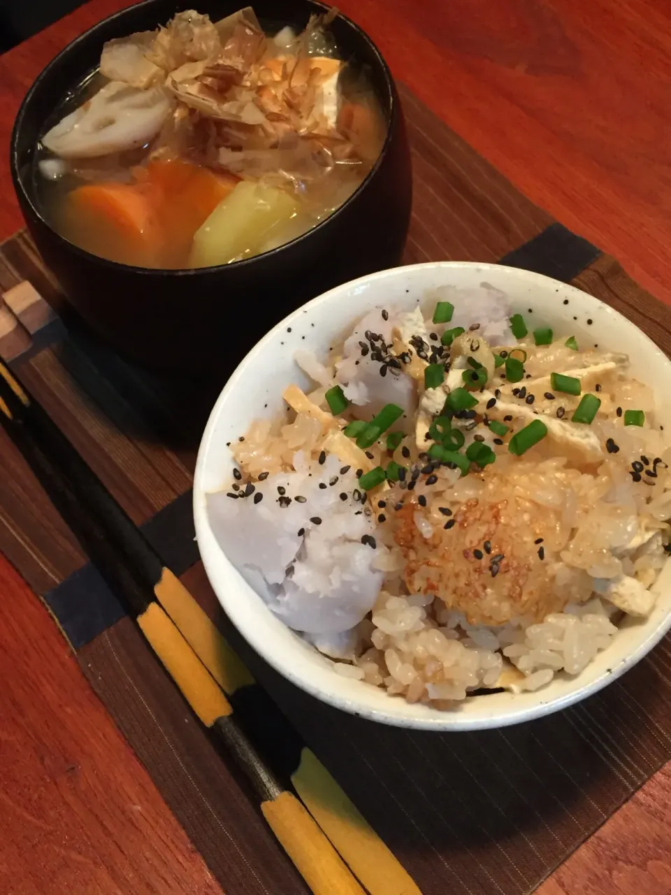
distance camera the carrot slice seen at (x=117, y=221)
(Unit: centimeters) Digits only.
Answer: 32.8
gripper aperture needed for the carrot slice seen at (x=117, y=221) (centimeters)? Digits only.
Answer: 2.2
